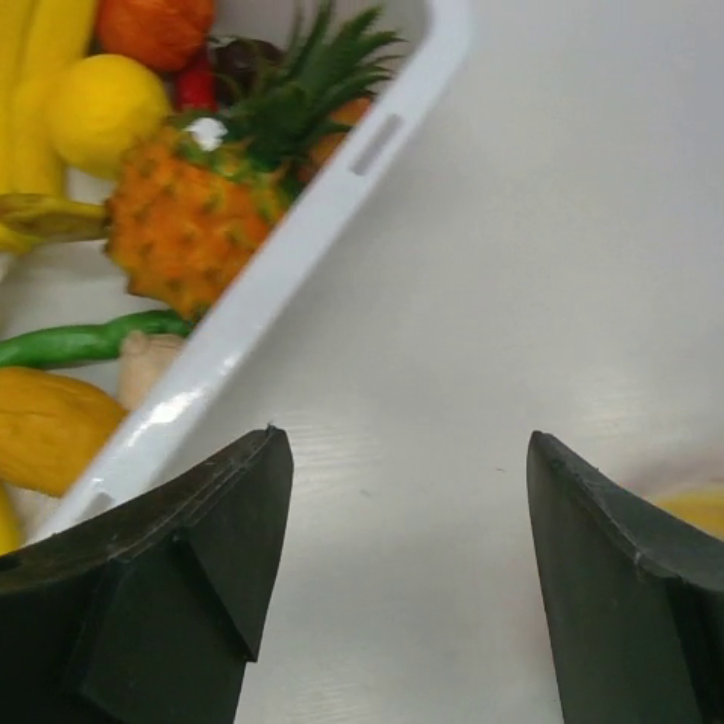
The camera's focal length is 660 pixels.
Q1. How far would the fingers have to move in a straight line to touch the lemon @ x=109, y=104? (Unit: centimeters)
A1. approximately 30.4 cm

